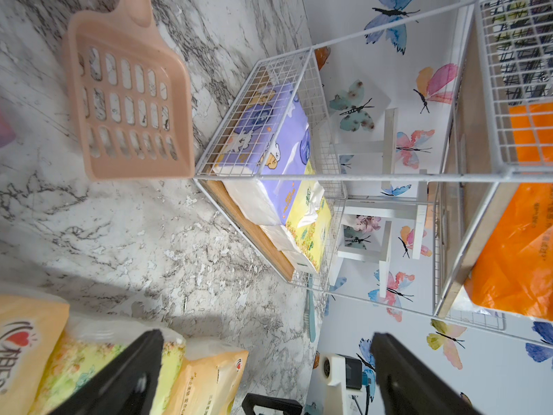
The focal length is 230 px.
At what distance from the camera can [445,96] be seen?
0.548 m

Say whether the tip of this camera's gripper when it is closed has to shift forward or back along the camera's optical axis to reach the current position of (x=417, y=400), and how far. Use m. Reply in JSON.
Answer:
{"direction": "back", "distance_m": 0.028}

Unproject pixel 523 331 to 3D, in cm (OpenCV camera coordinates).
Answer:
(61.2, 29.0, 60.1)

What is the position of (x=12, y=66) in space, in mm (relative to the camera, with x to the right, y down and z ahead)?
(-146, -73, 124)

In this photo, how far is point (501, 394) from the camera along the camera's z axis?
568 mm

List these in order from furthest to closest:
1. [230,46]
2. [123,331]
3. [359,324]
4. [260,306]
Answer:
[359,324], [260,306], [230,46], [123,331]

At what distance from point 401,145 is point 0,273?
31.13 inches

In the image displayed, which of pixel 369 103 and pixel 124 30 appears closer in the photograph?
pixel 124 30

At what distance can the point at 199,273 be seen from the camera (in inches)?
10.14

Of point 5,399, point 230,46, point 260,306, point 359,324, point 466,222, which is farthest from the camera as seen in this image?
point 359,324

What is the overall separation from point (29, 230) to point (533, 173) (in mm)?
285

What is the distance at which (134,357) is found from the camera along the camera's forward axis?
2.96 inches

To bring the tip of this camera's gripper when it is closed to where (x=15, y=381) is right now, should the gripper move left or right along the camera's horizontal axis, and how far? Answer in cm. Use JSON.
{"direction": "left", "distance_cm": 11.4}

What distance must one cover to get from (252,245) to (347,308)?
576 millimetres

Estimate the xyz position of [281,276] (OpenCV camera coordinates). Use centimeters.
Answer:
(0.8, 12.2, 43.3)

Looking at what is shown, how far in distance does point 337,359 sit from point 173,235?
225mm

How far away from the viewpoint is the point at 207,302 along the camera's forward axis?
272mm

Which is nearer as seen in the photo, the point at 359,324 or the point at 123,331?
the point at 123,331

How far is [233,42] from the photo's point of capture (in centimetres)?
27.9

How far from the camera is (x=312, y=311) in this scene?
1.880ft

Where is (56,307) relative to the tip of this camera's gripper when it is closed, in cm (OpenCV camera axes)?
(-11.0, -0.4, 2.0)

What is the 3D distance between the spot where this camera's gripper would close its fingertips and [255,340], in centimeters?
31.9

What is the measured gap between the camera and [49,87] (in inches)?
5.41

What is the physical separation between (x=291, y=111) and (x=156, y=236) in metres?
0.188

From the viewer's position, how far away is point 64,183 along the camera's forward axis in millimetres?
147

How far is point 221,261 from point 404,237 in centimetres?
73.2

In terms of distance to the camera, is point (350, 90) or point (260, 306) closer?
point (260, 306)
